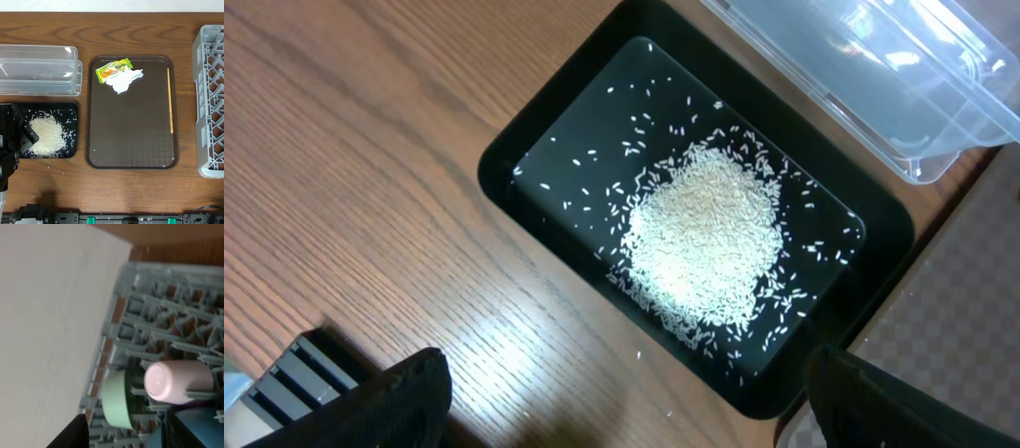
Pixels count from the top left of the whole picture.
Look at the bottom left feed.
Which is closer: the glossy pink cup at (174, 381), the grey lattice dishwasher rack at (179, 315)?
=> glossy pink cup
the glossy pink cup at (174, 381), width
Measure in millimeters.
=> 65
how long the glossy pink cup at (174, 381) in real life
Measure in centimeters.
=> 10.3
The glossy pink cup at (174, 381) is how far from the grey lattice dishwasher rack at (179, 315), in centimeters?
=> 16.9
